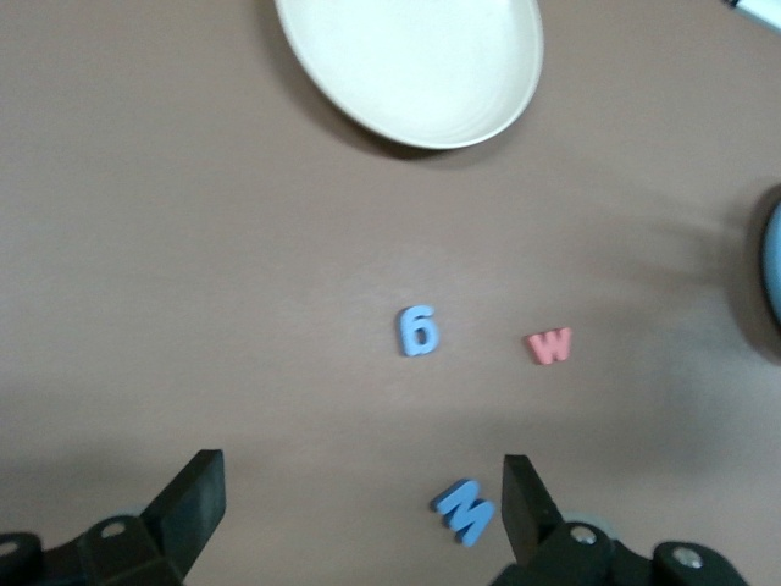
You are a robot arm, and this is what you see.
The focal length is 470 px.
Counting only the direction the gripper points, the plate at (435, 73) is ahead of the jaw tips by 20.2 centimetres.
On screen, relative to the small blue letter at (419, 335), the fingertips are lower.
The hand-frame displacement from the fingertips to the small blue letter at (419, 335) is 2.7 centimetres to the right, 2.3 centimetres up and 16.0 centimetres forward.
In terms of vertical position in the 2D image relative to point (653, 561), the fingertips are further up.
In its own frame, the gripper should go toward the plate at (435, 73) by 4.0 centimetres to the right and 21.1 centimetres up.
